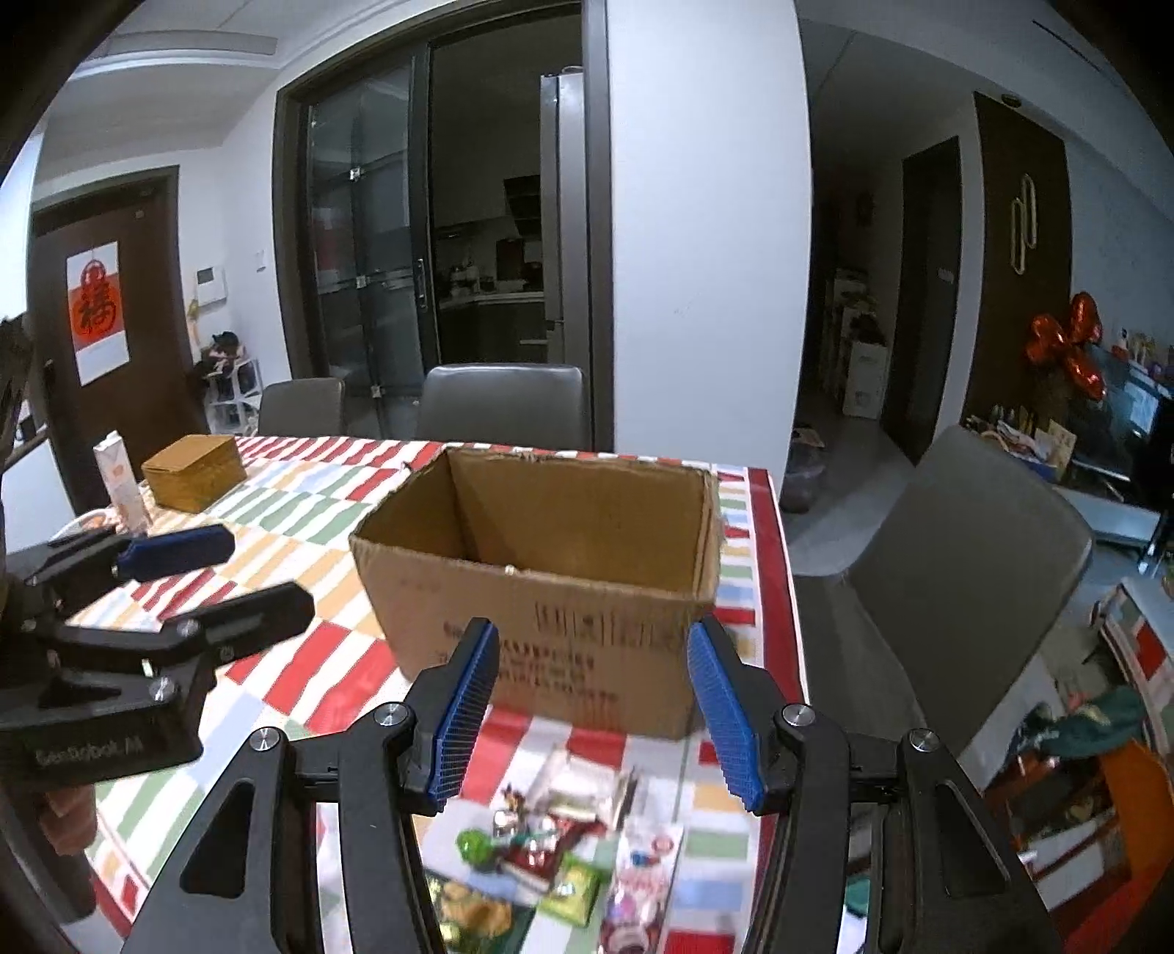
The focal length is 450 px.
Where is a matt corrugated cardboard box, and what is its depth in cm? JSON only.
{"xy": [588, 561], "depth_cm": 40.4}
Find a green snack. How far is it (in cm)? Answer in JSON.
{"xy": [572, 892], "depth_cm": 18.9}
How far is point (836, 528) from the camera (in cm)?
179.7
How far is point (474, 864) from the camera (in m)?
0.211
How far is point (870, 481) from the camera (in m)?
2.177
